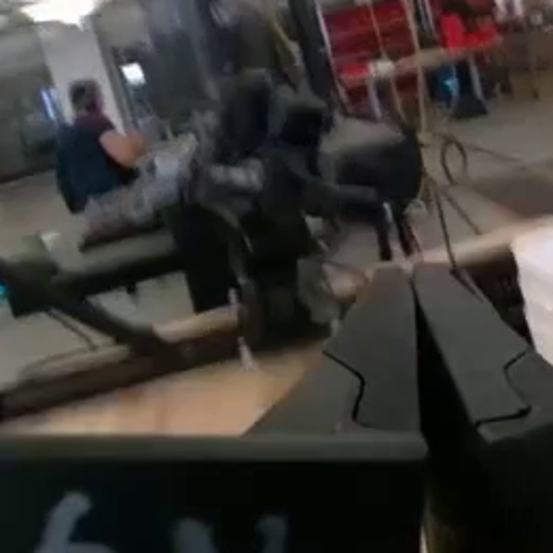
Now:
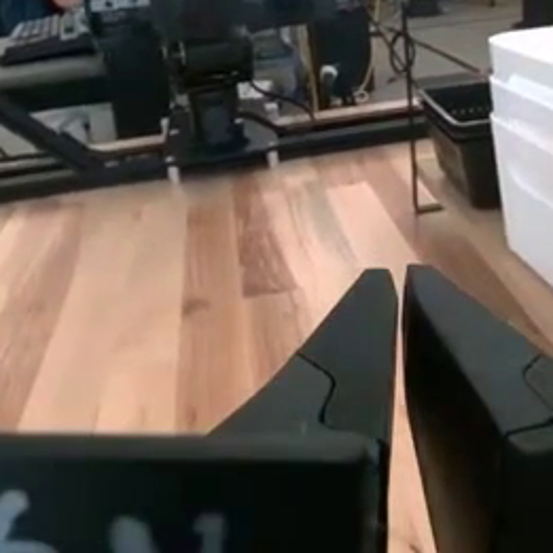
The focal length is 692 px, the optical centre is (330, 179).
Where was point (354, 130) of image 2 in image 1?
hidden
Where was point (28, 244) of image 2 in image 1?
hidden
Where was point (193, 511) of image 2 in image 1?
on the gripper
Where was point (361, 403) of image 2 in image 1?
on the gripper
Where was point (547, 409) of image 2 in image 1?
on the gripper
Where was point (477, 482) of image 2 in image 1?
on the gripper
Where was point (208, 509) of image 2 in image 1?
on the gripper
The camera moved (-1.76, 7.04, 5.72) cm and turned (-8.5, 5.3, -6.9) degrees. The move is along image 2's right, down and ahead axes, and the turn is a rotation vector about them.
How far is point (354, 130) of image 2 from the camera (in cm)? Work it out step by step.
Match in image 1: hidden, so can't triangulate
Depth ≈ 82.6 cm
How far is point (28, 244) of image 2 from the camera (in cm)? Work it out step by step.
Match in image 1: hidden, so can't triangulate
Depth ≈ 64.1 cm
